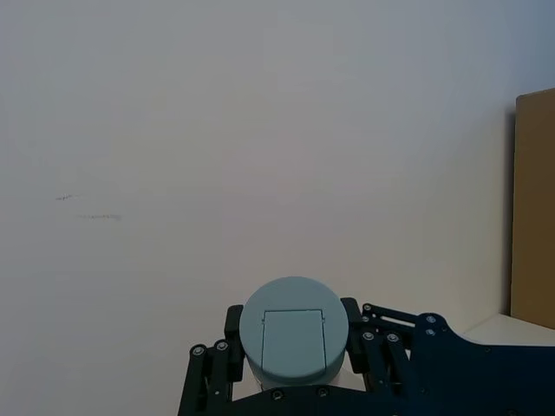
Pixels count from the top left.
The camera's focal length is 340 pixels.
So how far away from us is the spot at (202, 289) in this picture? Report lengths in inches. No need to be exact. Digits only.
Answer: 16
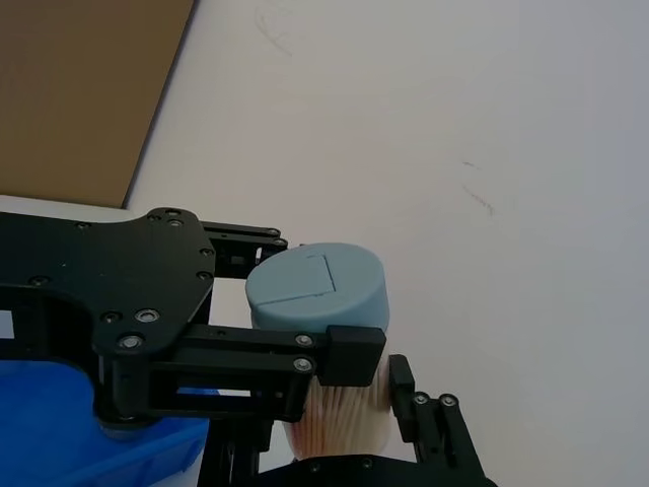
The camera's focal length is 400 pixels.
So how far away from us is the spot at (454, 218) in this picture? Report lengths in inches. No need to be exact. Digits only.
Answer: 15
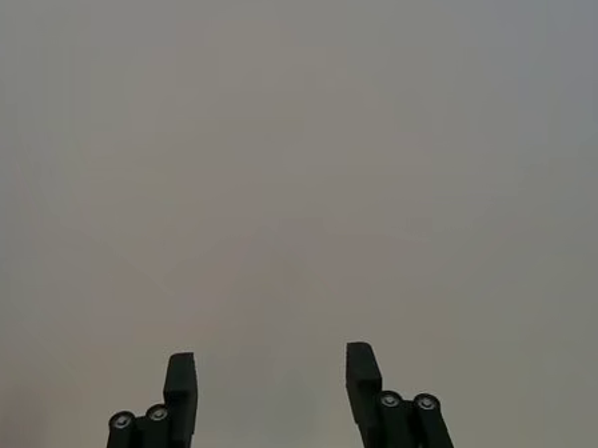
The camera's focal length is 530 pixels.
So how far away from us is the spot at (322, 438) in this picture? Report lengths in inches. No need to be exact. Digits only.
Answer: 15
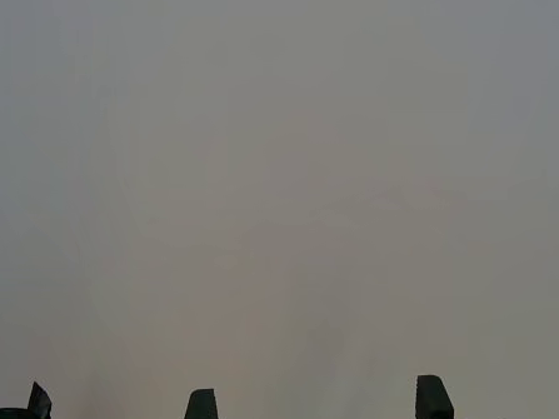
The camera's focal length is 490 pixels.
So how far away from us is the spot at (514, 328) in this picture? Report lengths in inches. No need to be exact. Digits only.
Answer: 12
